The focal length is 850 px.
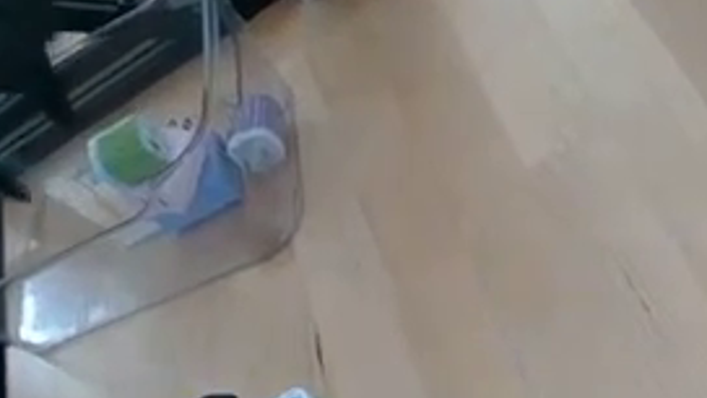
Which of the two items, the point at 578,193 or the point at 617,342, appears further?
the point at 578,193

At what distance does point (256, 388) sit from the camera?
47.0 centimetres

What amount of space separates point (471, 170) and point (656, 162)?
10.2 cm

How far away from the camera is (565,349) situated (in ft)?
1.272

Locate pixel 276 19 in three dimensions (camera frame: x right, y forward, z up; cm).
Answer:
(-5.3, 62.8, 12.7)

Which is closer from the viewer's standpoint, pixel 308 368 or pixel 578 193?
pixel 578 193

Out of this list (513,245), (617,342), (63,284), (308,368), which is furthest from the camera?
(63,284)

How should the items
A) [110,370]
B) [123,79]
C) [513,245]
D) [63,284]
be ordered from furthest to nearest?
[123,79]
[63,284]
[110,370]
[513,245]

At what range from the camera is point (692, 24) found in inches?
17.46

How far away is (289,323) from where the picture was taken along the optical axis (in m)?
0.482

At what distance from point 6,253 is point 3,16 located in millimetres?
331

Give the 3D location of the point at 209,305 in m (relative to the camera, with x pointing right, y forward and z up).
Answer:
(-0.087, 0.521, -0.066)

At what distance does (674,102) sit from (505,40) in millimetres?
117

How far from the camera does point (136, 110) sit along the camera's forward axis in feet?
2.171

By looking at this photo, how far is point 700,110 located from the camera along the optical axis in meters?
0.415

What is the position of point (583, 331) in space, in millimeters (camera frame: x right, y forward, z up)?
(109, 388, -63)

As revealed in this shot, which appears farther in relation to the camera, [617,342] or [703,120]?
[703,120]

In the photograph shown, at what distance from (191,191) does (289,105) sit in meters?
0.094

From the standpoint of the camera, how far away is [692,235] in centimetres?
38.3

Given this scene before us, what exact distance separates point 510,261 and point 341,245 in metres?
0.107

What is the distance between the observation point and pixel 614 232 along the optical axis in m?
0.406

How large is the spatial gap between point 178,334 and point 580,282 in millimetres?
252

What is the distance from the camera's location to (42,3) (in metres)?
0.381
